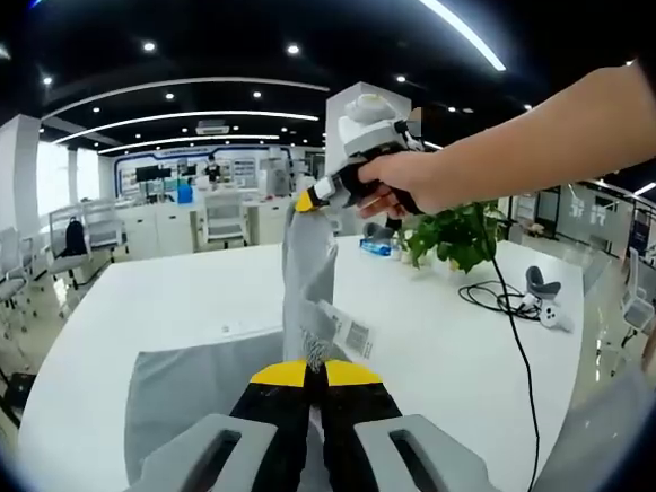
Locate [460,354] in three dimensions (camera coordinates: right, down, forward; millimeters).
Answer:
(271, 220, 399)

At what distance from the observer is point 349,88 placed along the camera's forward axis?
125.13 inches

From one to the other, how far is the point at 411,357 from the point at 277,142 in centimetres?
641.5

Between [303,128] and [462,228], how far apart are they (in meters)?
5.968

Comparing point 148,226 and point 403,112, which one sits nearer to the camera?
point 148,226

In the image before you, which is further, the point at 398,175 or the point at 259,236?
the point at 259,236

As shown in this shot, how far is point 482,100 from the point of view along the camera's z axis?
302.8 centimetres

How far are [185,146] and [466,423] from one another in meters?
7.040

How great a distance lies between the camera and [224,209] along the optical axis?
2449 mm

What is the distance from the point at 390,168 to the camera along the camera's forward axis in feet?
0.803

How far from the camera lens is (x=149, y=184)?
4.284m

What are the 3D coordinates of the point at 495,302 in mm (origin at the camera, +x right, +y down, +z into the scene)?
(517, 172, 593)

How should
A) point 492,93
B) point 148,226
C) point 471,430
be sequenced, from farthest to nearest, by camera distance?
point 492,93, point 148,226, point 471,430

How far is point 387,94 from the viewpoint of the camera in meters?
3.067

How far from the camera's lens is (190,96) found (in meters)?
3.385

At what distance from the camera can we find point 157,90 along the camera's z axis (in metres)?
2.760

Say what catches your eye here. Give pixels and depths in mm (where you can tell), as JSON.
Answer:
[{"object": "white table", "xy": [445, 337], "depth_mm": 456}, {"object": "cable", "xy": [515, 332]}, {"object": "grey towel", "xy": [198, 394], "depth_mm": 281}, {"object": "sewn-in label", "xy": [351, 334]}, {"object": "potted plant", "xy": [460, 234], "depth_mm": 679}]

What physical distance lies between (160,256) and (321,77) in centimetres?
352.9
